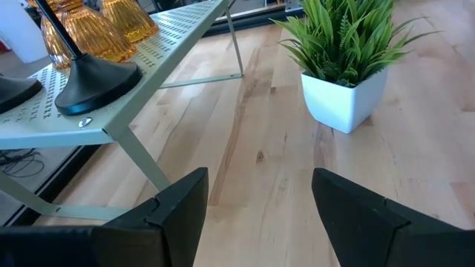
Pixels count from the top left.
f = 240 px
If the hand keeps moving straight where it points, how far until the fingertips are level with the black stemmed holder @ (102, 78) in millimetres? Leave out the unit.
81
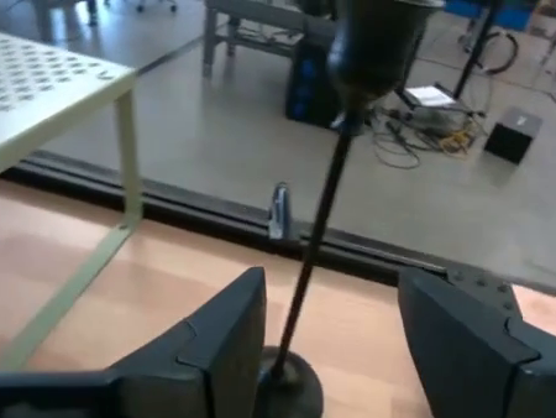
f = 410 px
If the hand keeps moving straight where it points, how far until the fingertips are level with the black stemmed holder @ (381, 24) in millimetres? Leave out the unit.
27
